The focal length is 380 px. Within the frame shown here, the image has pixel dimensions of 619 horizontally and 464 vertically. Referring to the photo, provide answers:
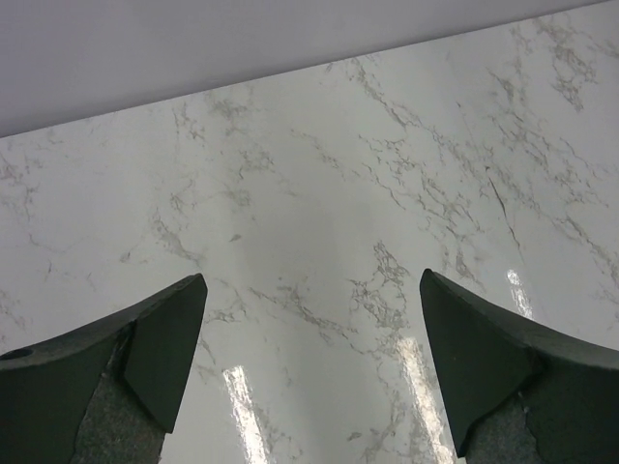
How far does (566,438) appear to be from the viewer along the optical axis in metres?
0.066

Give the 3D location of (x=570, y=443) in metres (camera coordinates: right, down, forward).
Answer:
(0.044, 0.037, 0.065)

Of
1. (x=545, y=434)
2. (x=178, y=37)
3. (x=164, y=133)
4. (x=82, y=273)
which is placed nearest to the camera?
(x=545, y=434)

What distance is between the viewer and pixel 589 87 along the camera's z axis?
47.5 cm

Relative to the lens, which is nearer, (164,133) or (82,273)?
(82,273)

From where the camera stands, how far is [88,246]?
378 millimetres

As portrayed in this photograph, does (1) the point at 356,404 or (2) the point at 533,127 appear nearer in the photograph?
(1) the point at 356,404

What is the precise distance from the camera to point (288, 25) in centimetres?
37.6

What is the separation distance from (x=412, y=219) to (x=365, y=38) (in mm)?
216

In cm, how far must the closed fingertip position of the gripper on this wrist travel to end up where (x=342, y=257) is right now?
25.4

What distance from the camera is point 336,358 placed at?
0.380 metres

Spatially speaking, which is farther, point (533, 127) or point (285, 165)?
point (533, 127)

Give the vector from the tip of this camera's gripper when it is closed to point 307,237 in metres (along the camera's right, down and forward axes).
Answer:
(-0.007, -0.015, 0.252)

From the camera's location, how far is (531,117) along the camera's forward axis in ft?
1.502

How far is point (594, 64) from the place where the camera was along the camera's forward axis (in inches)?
19.00

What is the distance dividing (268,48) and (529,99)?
32.1 centimetres

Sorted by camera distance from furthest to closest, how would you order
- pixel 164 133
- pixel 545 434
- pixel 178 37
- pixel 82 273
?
pixel 164 133, pixel 82 273, pixel 178 37, pixel 545 434

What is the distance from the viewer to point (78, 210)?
384 mm

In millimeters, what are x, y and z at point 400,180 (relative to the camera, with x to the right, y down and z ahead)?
(96, -60, 425)

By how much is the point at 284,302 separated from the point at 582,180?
1.245 feet

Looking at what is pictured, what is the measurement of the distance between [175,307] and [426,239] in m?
0.339

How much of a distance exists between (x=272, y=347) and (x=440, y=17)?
1.363ft

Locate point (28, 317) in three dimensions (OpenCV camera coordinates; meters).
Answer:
(-0.275, 0.081, 0.360)

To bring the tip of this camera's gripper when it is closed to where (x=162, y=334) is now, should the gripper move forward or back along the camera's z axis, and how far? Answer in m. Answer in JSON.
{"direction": "back", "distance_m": 0.041}

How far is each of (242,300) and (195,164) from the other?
153 mm

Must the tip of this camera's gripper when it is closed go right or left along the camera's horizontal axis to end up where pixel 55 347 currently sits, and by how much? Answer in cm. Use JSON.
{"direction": "left", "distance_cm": 5.2}

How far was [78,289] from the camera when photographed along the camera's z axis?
14.53 inches
